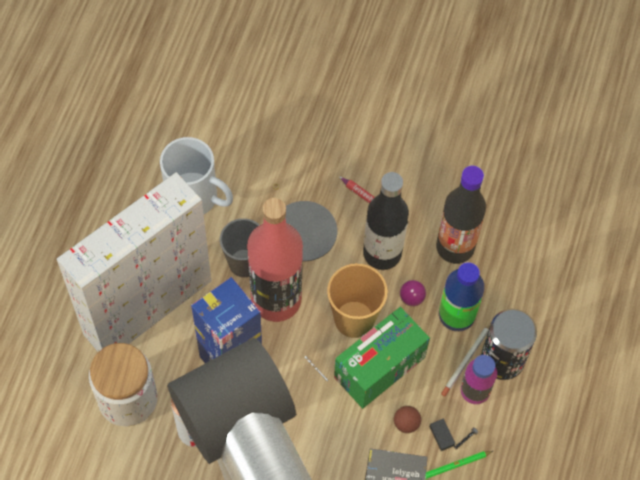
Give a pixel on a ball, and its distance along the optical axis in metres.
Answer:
[412, 293], 2.109 metres

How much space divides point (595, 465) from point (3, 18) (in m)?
1.178

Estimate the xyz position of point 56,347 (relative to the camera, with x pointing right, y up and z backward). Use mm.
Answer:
(-386, -158, -2103)

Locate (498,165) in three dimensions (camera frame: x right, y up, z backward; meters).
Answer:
(0.280, 0.117, -2.247)

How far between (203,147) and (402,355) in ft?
1.422

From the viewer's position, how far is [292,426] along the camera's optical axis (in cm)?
205.8

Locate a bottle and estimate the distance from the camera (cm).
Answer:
(386, 225), 203.4 cm

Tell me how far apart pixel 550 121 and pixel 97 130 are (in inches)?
28.26

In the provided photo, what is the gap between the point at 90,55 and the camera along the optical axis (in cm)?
231.9

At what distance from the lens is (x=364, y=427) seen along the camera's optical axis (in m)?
2.060

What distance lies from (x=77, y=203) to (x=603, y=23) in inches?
35.68

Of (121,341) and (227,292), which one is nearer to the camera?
(227,292)

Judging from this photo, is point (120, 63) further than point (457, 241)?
Yes

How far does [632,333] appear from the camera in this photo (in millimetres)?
2129

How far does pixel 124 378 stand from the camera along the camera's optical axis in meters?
1.954

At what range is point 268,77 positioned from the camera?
2308 millimetres

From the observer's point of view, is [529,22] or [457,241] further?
[529,22]

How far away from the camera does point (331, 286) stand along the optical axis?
2.048 metres

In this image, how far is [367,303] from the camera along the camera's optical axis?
6.980 feet
